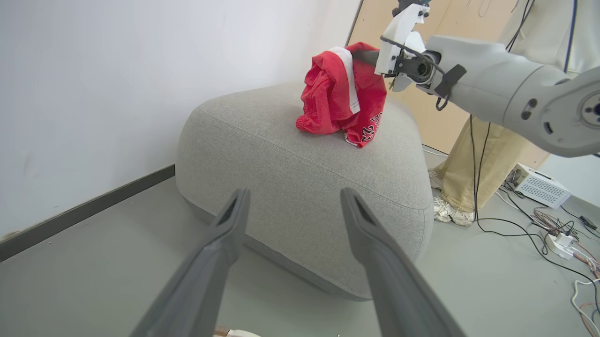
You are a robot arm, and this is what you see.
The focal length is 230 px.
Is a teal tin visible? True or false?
False

Find the held red garment. Give the pixel, then the depth in cm.
x=335, y=101, 40.7 centimeters

